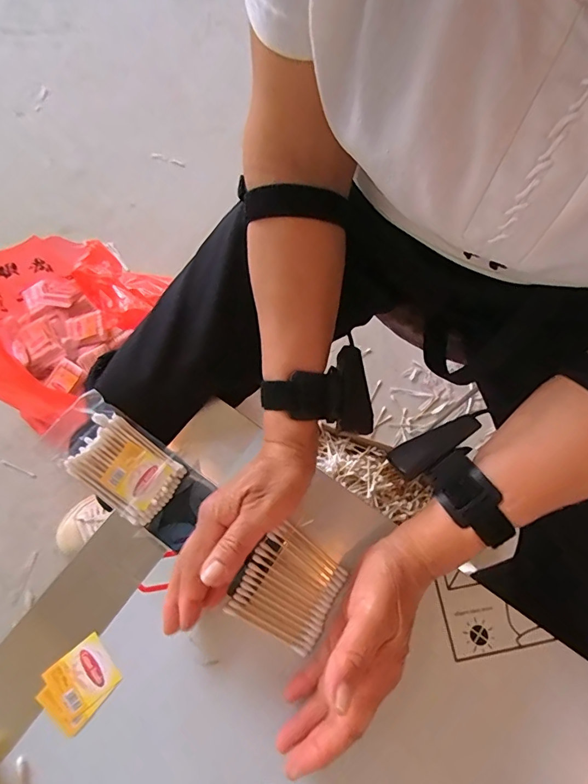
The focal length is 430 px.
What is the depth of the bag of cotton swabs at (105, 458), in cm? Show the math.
Edges: (60, 415), (165, 504)
Real size ≈ 11.3 cm
Size in pixels = √((165 − 60)² + (504 − 415)²) = 138 px
Depth = focal length × real size / size in pixels = 430 × 11.3 / 138 = 35.2 cm
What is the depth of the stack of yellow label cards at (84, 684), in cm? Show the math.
Edges: (46, 714), (112, 660)
Real size ≈ 6.2 cm
Size in pixels = √((112 − 46)² + (714 − 660)²) = 85 px
Depth = focal length × real size / size in pixels = 430 × 6.2 / 85 = 31.4 cm
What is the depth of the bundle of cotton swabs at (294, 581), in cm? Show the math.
Edges: (315, 543), (262, 630)
Real size ≈ 8.2 cm
Size in pixels = √((315 − 262)² + (630 − 543)²) = 102 px
Depth = focal length × real size / size in pixels = 430 × 8.2 / 102 = 34.6 cm
